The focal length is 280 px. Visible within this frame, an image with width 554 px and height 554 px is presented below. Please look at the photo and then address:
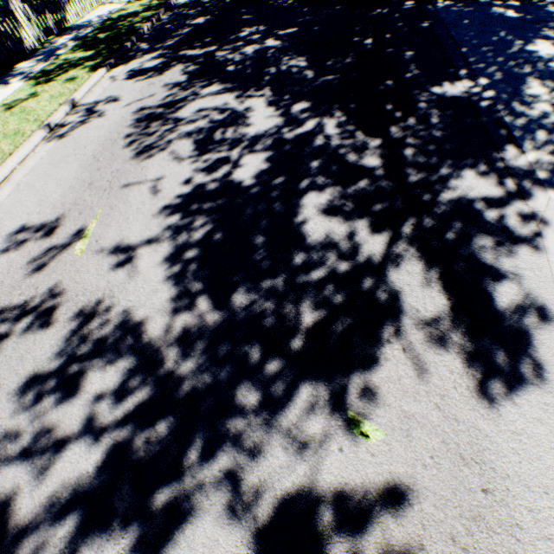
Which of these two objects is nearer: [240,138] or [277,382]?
[277,382]

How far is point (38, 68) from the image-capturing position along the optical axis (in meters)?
8.07

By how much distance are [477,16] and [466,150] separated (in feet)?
20.5

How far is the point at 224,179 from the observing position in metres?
4.64

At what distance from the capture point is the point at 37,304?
3.59 m

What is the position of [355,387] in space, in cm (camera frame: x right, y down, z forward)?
(77, 108, 272)

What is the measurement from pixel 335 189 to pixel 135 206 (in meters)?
3.21

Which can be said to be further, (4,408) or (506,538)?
(4,408)

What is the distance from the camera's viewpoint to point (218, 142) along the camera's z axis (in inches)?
208

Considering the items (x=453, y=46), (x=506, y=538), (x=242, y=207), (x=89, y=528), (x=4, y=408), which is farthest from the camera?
(x=453, y=46)

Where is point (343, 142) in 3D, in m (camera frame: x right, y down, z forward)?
(1.18, -2.39, 4.93)

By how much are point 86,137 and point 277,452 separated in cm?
696

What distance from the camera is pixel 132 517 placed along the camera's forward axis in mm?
2301

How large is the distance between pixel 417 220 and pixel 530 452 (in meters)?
2.69

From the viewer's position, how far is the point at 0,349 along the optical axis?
10.7ft

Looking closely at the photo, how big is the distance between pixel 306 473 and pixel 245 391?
34.6 inches

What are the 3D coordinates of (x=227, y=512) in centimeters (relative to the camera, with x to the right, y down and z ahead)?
(-41, 193, 227)

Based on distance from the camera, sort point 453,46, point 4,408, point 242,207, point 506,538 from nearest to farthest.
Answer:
point 506,538
point 4,408
point 242,207
point 453,46

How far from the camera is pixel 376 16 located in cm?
823

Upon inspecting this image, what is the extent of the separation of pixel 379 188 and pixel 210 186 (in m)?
2.68

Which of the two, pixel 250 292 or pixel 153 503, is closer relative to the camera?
pixel 153 503

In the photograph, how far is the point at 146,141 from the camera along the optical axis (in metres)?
5.54

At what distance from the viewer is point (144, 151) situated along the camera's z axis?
534 centimetres
